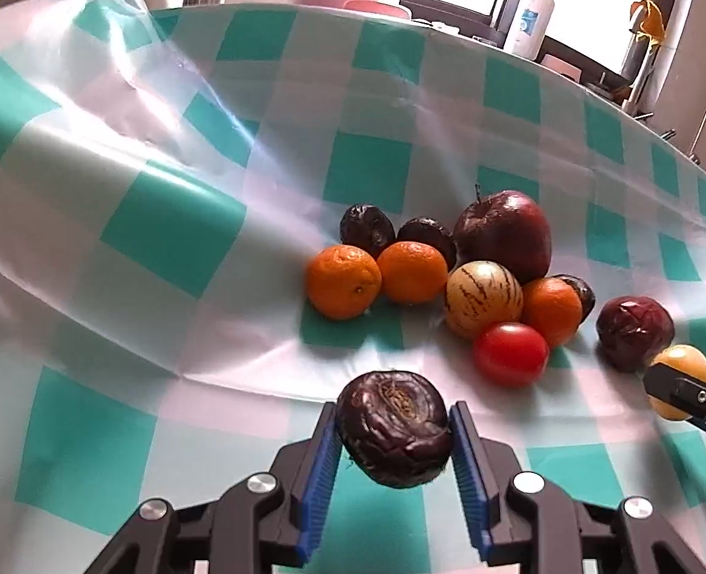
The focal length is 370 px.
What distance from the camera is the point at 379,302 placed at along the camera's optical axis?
222 mm

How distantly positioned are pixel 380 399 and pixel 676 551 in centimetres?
9.0

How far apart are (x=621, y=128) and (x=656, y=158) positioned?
6.5 centimetres

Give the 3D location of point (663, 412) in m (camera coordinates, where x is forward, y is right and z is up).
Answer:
(0.148, 0.175, -0.068)

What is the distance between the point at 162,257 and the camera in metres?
0.145

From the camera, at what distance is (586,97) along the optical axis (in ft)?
0.934

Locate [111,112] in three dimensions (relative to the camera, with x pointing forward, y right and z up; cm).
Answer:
(14.1, -12.1, 8.8)

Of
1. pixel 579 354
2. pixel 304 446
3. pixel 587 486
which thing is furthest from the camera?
pixel 579 354

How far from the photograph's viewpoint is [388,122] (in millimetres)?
258

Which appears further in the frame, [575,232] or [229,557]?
[575,232]

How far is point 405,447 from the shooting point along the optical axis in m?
0.095

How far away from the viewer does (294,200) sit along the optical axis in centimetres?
23.6

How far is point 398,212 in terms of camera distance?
0.256m

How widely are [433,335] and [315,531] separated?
5.97 inches

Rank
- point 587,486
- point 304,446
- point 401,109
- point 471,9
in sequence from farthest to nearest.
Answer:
1. point 471,9
2. point 401,109
3. point 587,486
4. point 304,446

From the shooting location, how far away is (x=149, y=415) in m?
0.135

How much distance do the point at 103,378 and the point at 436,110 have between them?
27.8cm

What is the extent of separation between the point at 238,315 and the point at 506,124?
0.835 ft

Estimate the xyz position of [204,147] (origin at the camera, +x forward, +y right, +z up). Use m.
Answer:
(0.199, -0.089, 0.083)

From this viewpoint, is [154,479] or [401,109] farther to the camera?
[401,109]

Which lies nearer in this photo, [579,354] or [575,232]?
[579,354]

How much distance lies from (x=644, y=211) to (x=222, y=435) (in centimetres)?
40.9

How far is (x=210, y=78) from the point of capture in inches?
9.69
